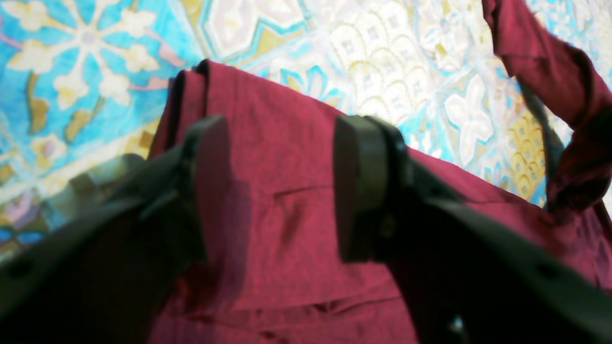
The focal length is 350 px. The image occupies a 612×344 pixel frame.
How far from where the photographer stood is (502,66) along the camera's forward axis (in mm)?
369

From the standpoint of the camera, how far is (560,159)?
1.482 ft

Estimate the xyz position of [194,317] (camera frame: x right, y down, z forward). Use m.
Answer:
(-0.052, 0.068, 0.163)

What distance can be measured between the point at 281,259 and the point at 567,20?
54.8 cm

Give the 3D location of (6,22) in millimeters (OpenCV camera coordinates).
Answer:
(-120, -60, 130)

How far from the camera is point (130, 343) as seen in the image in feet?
0.250

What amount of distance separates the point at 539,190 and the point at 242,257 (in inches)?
15.61

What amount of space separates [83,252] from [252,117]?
0.126 m

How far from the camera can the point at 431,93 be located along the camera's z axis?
0.296 meters

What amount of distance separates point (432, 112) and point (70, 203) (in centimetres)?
26.7

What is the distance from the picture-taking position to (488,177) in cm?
35.2

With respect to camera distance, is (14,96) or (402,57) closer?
(14,96)

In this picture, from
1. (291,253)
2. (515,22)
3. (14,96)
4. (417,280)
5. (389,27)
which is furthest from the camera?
(515,22)

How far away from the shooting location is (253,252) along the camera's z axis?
17.8 centimetres

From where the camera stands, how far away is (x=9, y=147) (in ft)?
0.429

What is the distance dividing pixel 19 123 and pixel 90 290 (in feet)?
0.363

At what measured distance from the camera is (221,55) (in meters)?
0.184

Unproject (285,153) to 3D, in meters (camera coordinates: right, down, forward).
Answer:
(-0.011, -0.010, 0.191)

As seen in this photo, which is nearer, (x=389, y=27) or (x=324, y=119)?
(x=324, y=119)

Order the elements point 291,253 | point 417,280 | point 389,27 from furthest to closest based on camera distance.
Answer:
1. point 389,27
2. point 291,253
3. point 417,280

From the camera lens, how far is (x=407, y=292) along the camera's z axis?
91 millimetres

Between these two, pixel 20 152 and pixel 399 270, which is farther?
pixel 20 152

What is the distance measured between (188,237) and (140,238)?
0.049 feet
